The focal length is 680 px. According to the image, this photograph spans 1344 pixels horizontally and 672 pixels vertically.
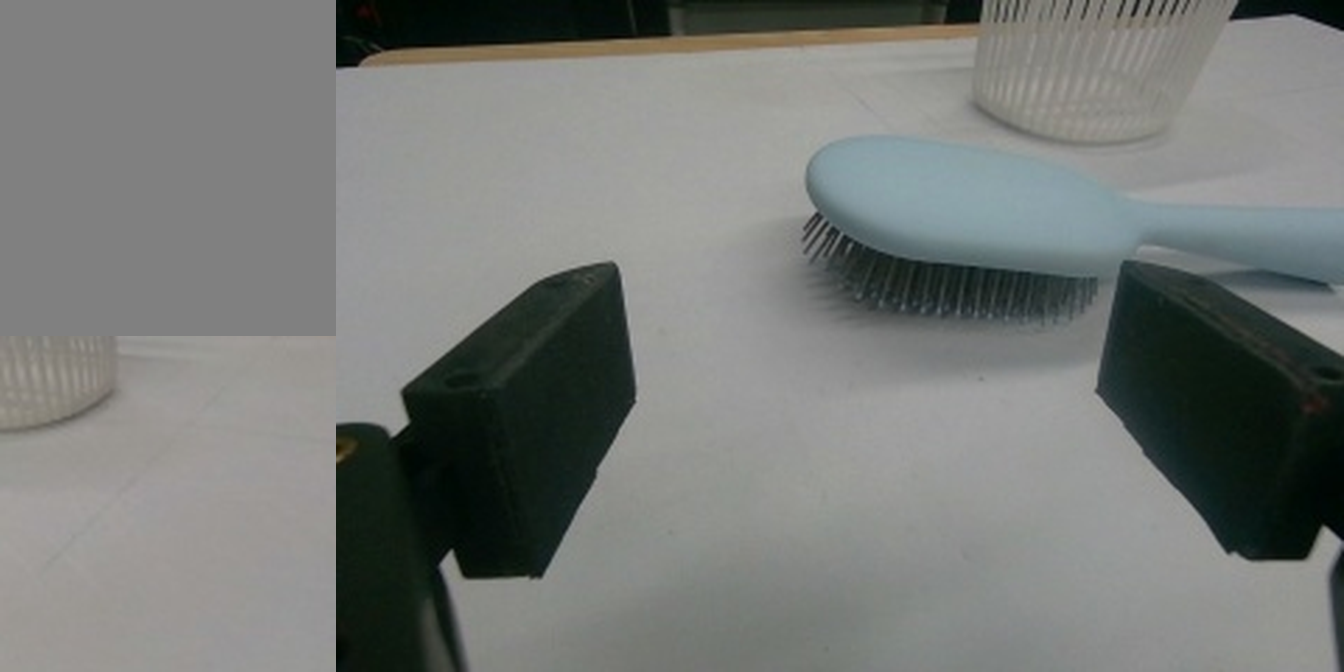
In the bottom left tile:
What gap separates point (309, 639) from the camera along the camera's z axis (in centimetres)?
21.2

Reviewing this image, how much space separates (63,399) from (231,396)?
0.301ft

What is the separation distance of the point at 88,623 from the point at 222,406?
181 mm

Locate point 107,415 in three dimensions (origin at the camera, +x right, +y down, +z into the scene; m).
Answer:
(-0.034, -0.048, 0.371)

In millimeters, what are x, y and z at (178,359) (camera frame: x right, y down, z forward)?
(6, -91, 439)

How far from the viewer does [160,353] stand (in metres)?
0.45

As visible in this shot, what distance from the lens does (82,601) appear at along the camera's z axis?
0.23m

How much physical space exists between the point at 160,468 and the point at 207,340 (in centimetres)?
18.0

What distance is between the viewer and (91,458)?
329 mm

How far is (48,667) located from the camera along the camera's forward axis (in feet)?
0.68

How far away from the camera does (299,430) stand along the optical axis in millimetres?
338

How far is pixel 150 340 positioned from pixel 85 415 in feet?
0.41

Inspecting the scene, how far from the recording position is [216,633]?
0.709ft

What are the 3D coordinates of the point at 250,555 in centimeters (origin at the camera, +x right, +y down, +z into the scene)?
(3.0, 1.9, 25.2)

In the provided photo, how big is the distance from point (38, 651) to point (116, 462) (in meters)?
0.13

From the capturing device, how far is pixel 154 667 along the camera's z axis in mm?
205

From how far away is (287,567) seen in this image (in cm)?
24.4
